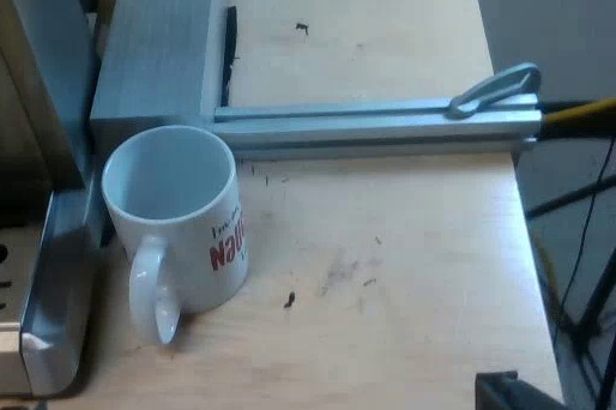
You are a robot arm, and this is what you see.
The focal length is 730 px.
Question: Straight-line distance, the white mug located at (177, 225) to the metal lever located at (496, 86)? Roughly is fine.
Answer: ~11 in

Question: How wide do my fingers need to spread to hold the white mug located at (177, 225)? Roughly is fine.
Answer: ~3 in

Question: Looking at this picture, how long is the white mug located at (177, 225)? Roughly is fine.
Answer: ~5 in

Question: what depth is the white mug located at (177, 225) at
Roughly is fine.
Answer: ~17 in

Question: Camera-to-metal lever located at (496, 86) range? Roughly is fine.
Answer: ~21 in

